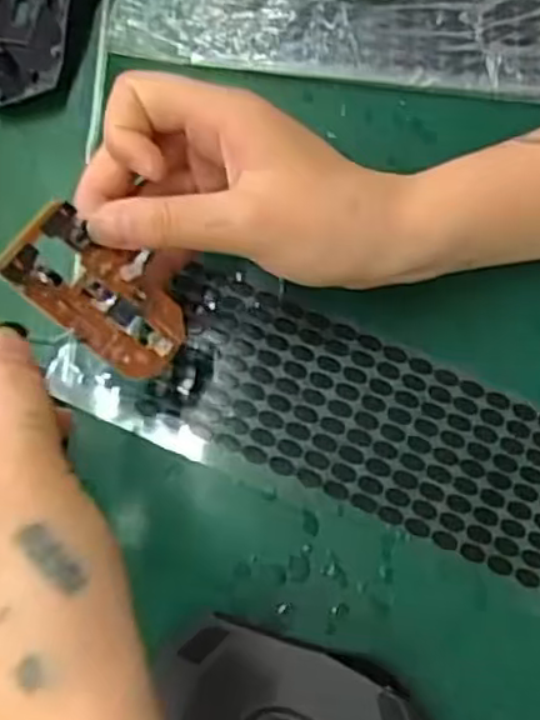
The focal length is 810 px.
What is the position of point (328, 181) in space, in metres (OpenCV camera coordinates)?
(0.023, -0.066, 0.300)

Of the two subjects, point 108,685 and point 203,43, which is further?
point 203,43

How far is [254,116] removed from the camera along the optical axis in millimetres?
306

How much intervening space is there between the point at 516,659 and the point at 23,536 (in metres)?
0.20

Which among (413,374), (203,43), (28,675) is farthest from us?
(203,43)

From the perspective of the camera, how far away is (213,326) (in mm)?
366

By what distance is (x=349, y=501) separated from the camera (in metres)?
0.34

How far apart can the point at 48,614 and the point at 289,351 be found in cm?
17.7

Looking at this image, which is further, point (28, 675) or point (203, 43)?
point (203, 43)

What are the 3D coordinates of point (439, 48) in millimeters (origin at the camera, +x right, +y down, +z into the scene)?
(84, -154, 388)

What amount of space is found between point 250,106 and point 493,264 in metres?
0.12

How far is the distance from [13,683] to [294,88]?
0.29m

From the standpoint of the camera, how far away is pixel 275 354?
1.182ft

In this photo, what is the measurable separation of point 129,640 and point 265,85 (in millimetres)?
279

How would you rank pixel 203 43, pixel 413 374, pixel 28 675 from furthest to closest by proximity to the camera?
1. pixel 203 43
2. pixel 413 374
3. pixel 28 675

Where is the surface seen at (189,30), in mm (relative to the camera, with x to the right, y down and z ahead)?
(-37, -161, 401)

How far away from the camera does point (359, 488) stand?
0.34m

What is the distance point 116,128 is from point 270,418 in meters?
0.13

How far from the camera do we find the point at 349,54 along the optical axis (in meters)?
0.39

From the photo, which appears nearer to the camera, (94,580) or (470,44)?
(94,580)

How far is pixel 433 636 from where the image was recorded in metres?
0.32

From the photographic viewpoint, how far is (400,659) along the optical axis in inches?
12.53

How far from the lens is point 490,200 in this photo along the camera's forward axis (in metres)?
0.31
